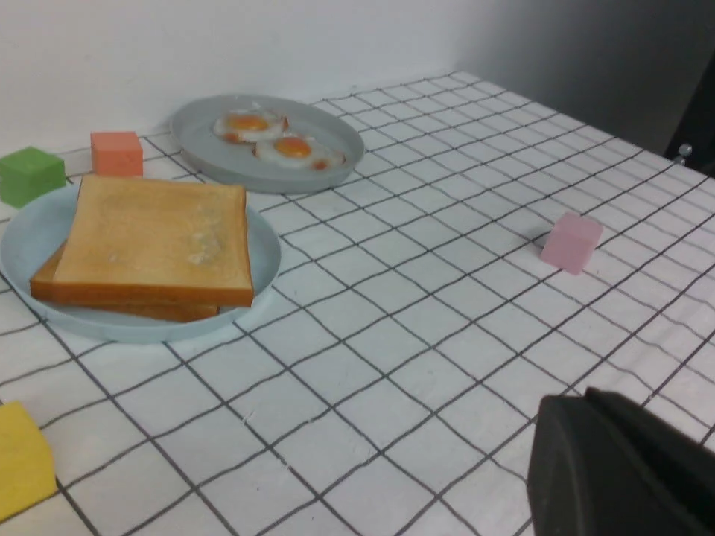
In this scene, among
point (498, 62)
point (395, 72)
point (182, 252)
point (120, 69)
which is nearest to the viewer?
point (182, 252)

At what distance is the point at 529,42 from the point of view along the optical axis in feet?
3.55

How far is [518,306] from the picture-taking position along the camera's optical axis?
20.93 inches

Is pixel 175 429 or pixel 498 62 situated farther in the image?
pixel 498 62

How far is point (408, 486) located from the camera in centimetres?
35.4

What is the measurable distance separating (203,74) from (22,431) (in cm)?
44.9

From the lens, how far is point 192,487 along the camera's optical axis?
0.32m

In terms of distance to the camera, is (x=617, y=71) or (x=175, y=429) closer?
(x=175, y=429)

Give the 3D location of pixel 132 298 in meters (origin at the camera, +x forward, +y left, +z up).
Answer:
(0.396, 0.135, -0.019)

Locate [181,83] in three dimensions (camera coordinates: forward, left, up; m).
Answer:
(0.642, 0.169, 0.178)

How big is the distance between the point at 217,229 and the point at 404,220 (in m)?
0.22

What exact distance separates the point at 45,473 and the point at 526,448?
0.850ft

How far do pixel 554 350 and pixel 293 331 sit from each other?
188mm

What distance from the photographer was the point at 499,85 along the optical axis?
1.09 metres

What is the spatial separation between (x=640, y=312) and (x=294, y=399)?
313mm

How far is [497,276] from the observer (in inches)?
22.17

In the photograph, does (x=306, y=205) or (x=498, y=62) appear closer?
(x=306, y=205)

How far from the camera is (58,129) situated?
57.5 centimetres

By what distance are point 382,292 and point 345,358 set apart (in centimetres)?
9.1

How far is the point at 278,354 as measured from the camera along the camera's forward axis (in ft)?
1.39

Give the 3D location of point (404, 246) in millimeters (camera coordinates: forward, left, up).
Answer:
(578, -40, 19)

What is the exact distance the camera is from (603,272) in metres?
0.60

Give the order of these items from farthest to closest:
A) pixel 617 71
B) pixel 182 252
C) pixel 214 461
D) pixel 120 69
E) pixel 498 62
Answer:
1. pixel 617 71
2. pixel 498 62
3. pixel 120 69
4. pixel 182 252
5. pixel 214 461
